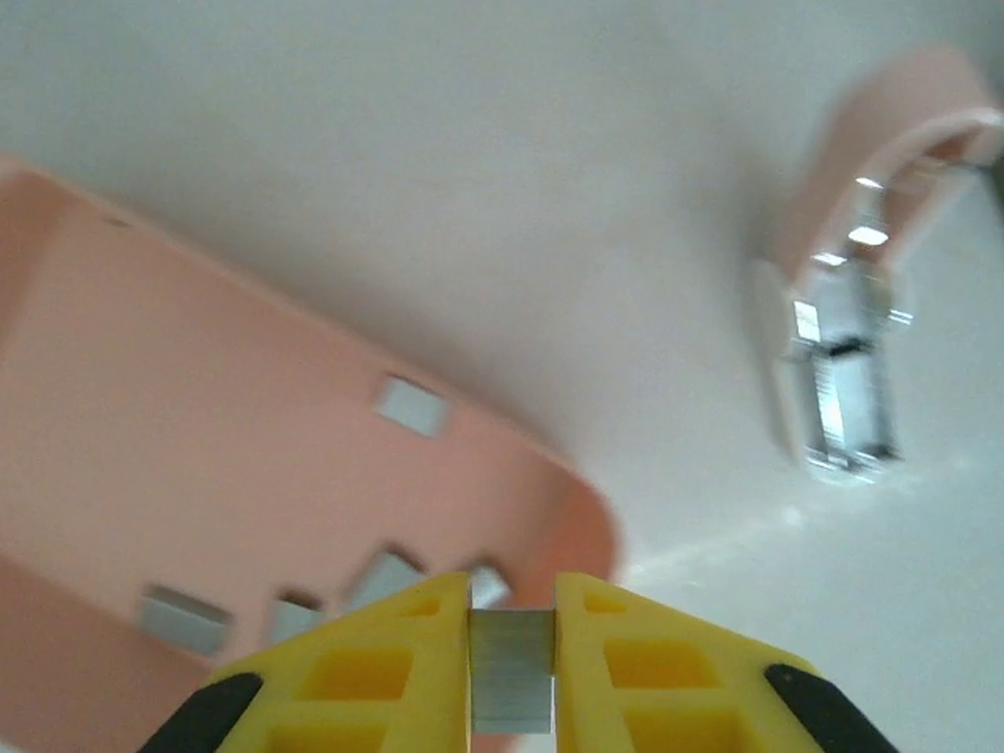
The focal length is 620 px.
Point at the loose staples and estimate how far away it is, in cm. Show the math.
Location: (411, 405)
Edges: (380, 392), (445, 422)
Size in the image = sqrt((445 - 380)^2 + (422 - 392)^2) = 72 px
Actual size ≈ 2.0 cm
Depth = focal length * actual size / size in the image = 620 * 2.0 / 72 = 17.2 cm
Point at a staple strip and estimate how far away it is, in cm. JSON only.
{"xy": [513, 687], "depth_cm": 8.5}
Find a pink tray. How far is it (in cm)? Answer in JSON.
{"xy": [189, 440], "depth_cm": 17.9}
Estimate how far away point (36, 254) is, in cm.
16.5
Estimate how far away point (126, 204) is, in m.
0.170
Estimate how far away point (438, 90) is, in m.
0.161
